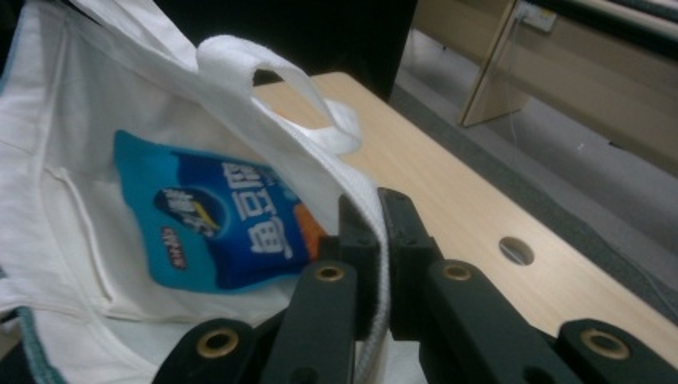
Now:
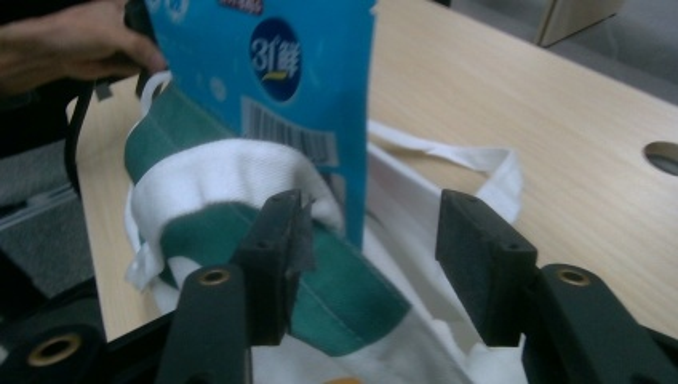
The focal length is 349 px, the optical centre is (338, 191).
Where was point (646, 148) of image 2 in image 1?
[501, 240]
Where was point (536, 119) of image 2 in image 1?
[435, 208]
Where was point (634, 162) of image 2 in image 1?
[491, 250]
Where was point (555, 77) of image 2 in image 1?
[453, 177]
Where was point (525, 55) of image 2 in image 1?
[435, 155]
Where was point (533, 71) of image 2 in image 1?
[438, 169]
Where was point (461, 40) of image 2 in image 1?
[391, 134]
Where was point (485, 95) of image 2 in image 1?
[402, 183]
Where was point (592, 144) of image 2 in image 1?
[468, 233]
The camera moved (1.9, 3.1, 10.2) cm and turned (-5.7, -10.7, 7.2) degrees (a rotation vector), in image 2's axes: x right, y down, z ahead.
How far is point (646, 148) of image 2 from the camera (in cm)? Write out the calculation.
In image 1: (501, 240)
Lens distortion: small
With the camera's turn undone = (501, 240) rotated by (5.7, 10.7, -7.2) degrees = (591, 181)
Disparity in x = 591 - 646 = -55 px
Pixels from centre = 591 - 338 = 253 px
Depth = (focal length * move right - pixels from centre * move ahead) / disparity = (349 * 1.9 - 253 * 10.2) / (-55) = (663.1 - 2580.6) / (-55) = -1917.5 / (-55) = 34.9 cm
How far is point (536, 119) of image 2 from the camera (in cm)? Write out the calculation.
In image 1: (435, 208)
Lens distortion: small
With the camera's turn undone = (435, 208) rotated by (5.7, 10.7, -7.2) degrees = (509, 156)
Disparity in y = 156 - 119 = 37 px
Pixels from centre = 156 - 191 = -35 px
Depth = (focal length * move down - pixels from centre * move ahead) / disparity = (349 * 3.1 - (-35) * 10.2) / 37 = (1081.9 - (-357)) / 37 = 1438.9 / 37 = 38.9 cm
